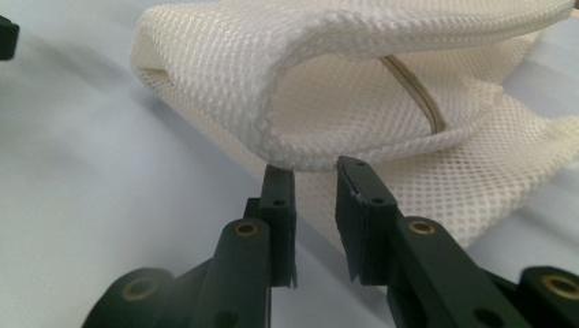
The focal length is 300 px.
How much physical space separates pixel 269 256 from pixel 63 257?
5.87 inches

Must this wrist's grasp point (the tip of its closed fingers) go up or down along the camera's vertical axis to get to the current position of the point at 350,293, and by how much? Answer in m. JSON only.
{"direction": "down", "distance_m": 0.056}

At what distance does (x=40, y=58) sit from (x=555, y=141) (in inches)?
15.35

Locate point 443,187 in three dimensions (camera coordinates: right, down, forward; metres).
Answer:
(0.085, 0.013, 0.162)

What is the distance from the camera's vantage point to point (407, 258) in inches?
2.46

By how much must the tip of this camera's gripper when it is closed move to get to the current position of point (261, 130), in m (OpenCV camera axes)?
(-0.018, -0.017, -0.017)

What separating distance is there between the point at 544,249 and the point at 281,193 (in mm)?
157

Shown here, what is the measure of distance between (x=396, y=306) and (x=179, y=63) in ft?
0.379

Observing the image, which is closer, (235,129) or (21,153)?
(235,129)

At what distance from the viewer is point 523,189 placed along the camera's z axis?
6.30 inches

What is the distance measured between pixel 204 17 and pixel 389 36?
3.10 inches

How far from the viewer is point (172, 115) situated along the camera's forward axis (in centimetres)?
20.9

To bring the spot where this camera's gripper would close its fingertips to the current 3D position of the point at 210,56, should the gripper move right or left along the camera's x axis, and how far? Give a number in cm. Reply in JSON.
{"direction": "left", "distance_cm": 3.7}

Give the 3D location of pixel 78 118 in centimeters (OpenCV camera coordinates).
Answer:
(-14.9, -3.2, 20.9)

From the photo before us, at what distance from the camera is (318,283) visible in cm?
14.7

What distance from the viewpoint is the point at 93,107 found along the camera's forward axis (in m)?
0.214

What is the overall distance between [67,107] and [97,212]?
9.8 centimetres

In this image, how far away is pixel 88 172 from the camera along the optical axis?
184 mm

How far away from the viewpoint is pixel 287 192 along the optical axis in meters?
0.083

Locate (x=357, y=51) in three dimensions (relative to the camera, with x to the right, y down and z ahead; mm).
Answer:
(23, -38, 100)

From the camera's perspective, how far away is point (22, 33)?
0.264 m

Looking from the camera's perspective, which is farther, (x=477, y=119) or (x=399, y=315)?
(x=477, y=119)

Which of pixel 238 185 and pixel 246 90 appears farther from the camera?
pixel 238 185

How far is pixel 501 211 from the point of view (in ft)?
0.483

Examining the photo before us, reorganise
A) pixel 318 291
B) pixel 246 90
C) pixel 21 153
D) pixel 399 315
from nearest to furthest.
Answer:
pixel 399 315, pixel 246 90, pixel 318 291, pixel 21 153

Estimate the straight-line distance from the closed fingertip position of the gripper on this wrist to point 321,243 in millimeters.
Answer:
58

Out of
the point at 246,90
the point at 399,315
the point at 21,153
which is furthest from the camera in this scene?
the point at 21,153
